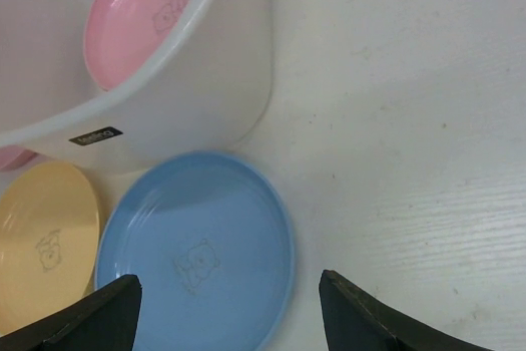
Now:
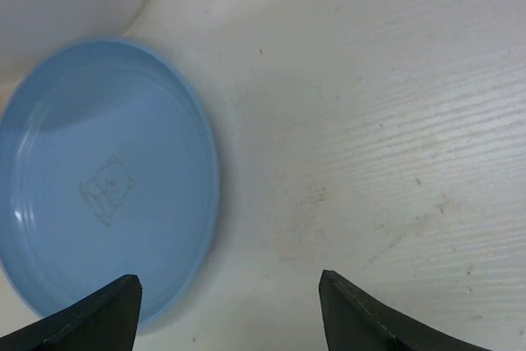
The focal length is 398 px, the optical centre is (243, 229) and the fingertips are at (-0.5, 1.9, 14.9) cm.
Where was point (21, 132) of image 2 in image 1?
[133, 212]
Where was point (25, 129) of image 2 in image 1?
[137, 210]
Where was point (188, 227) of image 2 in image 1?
[262, 304]
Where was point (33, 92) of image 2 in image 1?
[150, 183]
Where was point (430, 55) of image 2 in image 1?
[467, 195]
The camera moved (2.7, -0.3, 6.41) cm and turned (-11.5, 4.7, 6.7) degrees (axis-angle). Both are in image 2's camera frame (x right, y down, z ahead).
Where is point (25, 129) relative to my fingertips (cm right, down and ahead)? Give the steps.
Same point in image 1: (137, 210)
Lens distortion: small
Corrected for the turn = (137, 210) rotated by (11.5, -4.7, -6.7) degrees = (91, 142)
Disparity in x = 91 - 25 = 66 px
Pixels from centre = 91 - 243 = -152 px
Depth = (focal length × move right - pixels from centre × move ahead) / disparity = (398 × 2.7 - (-152) × 6.41) / 66 = (1074.6 - (-974.32)) / 66 = 2048.92 / 66 = 31.0 cm
Right of the camera ≈ -17.3 cm
Down from the camera ≈ -7.8 cm
From the fingertips = (right, down, depth) - fingertips = (-17.3, -7.8, 31.0) - (-0.5, 1.9, 14.9) = (-16.8, -9.7, 16.1) cm
Would the fingertips close on that exact spot? no
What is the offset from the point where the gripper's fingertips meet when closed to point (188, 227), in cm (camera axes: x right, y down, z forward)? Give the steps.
Same point in image 1: (262, 304)
Lens distortion: small
Corrected for the turn = (262, 304) rotated by (11.5, -4.7, -6.7) degrees = (233, 223)
Disparity in x = 233 - 188 = 45 px
Pixels from centre = 233 - 243 = -10 px
Depth = (focal length × move right - pixels from centre × move ahead) / disparity = (398 × 2.7 - (-10) × 6.41) / 45 = (1074.6 - (-64.1)) / 45 = 1138.7 / 45 = 25.3 cm
Right of the camera = (x - centre x) × depth / focal length = (188 - 243) × 25.3 / 398 = -3.5 cm
Down from the camera = (y - centre y) × depth / focal length = (227 - 229) × 25.3 / 398 = -0.1 cm
From the fingertips = (right, down, depth) - fingertips = (-3.5, -0.1, 25.3) - (-0.5, 1.9, 14.9) = (-3.0, -2.0, 10.4) cm
Would the fingertips close on that exact spot? no
